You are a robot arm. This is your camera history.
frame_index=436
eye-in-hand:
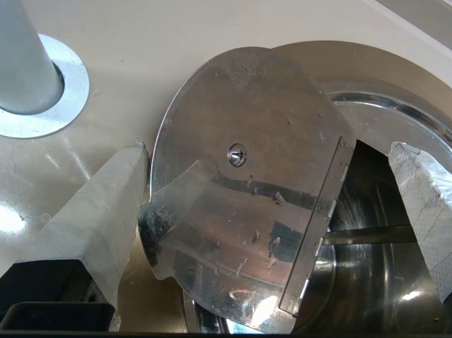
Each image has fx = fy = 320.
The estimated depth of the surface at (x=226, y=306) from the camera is 154 millimetres.
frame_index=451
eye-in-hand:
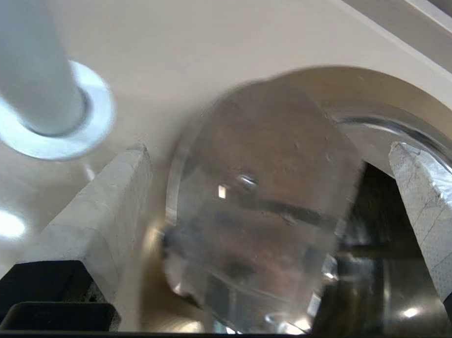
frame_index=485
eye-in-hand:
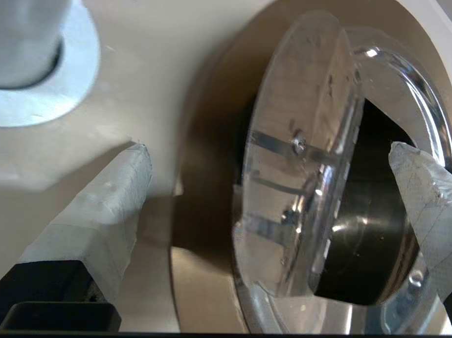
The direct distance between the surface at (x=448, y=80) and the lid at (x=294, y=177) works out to 236 millimetres.
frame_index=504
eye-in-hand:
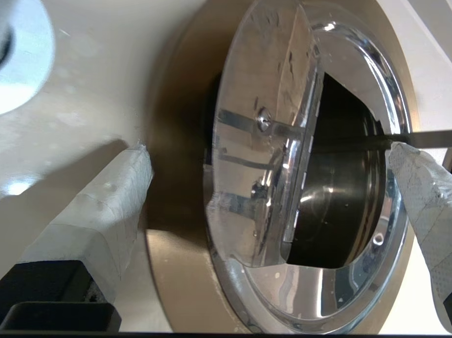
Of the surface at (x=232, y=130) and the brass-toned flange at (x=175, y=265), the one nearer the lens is the surface at (x=232, y=130).
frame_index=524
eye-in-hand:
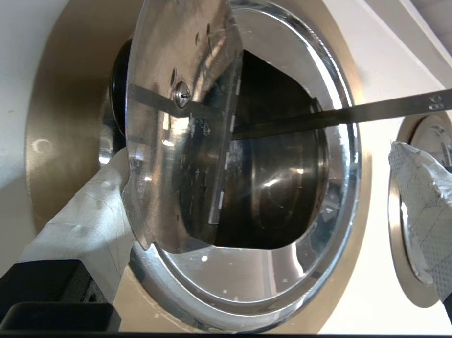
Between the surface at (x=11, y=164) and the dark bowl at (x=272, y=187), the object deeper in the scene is the dark bowl at (x=272, y=187).
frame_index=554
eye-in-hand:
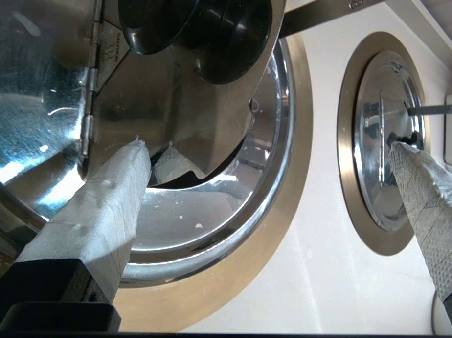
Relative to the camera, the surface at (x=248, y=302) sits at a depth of 251 millimetres.
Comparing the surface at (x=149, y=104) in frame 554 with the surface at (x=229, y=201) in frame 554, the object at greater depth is the surface at (x=229, y=201) in frame 554.
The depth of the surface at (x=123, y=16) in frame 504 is 142 millimetres.
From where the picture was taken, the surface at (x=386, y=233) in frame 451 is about 210 millimetres away.
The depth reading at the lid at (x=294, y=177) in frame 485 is 136 millimetres.
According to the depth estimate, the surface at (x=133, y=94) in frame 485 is 137 millimetres from the camera.
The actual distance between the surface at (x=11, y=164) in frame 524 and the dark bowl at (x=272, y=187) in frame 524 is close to 164 millimetres.
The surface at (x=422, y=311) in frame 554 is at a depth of 510 millimetres.
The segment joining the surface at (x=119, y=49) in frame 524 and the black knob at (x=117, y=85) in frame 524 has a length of 18 millimetres.
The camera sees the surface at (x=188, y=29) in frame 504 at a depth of 158 millimetres.
